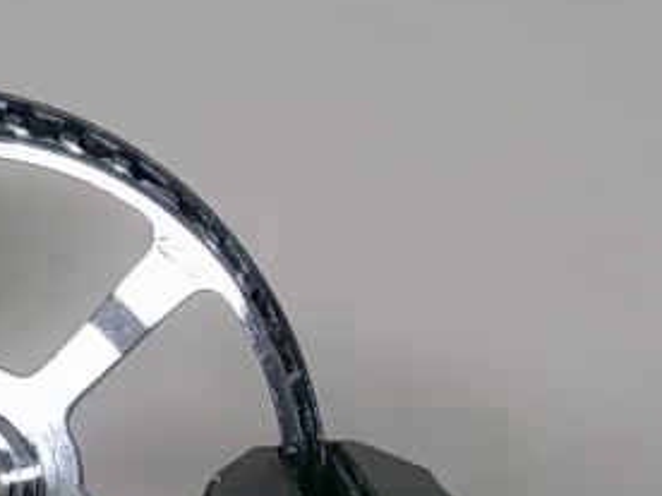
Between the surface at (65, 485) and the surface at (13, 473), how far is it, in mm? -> About 7 millimetres.
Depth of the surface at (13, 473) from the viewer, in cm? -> About 9.2 centimetres from the camera.
